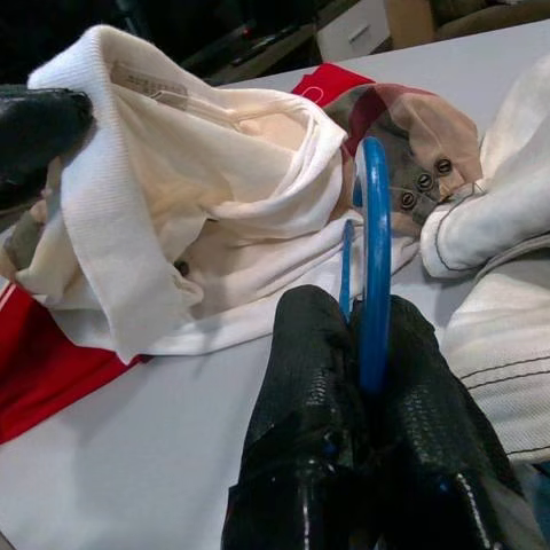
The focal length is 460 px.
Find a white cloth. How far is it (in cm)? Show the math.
Location: (218, 180)
Edge pixels: (124, 358), (216, 88)
Size in the image = sqrt((216 - 124)^2 + (358 - 88)^2) = 285 px
Physical size ≈ 15.5 cm
Depth = focal length * physical size / size in the image = 460 * 15.5 / 285 = 25.0 cm
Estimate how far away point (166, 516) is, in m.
0.220
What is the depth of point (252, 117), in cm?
28.2
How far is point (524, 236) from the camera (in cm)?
21.3
